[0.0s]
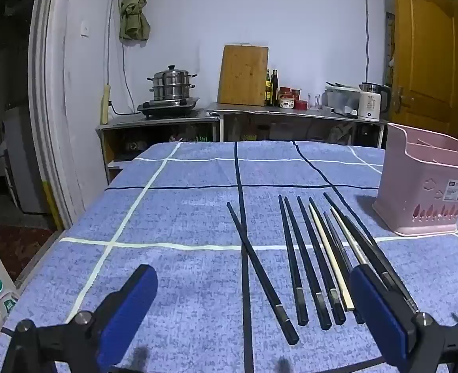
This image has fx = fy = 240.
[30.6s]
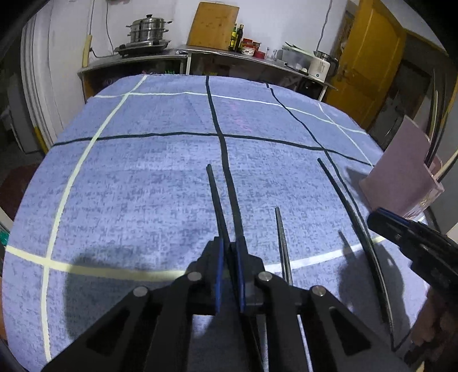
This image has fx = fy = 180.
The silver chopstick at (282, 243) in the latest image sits 136 mm from the camera.
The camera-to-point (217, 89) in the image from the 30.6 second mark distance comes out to 324 mm.
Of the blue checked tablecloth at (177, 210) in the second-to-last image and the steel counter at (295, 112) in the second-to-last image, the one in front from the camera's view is the blue checked tablecloth.
